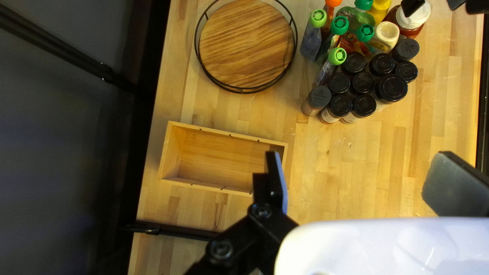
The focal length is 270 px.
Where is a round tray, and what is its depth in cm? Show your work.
Location: (245, 37)
Opposite edges: (194, 46), (296, 46)
Size in the image = 296 − 194 = 102 px
Actual size ≈ 24.9 cm
Distance from the camera = focal length × actual size ÷ size in the image = 270 × 24.9 ÷ 102 = 65.9 cm
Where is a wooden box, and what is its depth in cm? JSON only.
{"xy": [213, 157], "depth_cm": 63.9}
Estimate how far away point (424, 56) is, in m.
0.63
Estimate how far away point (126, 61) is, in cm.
81.3
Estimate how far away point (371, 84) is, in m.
0.53
